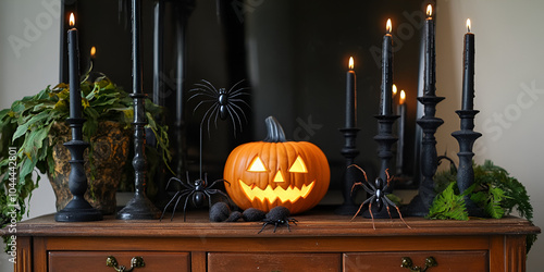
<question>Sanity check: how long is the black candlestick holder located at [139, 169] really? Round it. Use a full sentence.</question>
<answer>In the real world, the longest dimension of the black candlestick holder located at [139, 169] is about 0.3 metres.</answer>
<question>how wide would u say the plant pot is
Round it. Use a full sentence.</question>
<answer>Measured across, the plant pot comes to 0.2 metres.</answer>
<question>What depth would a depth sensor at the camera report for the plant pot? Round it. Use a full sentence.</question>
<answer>The distance from the camera to the plant pot is 1.6 metres.</answer>
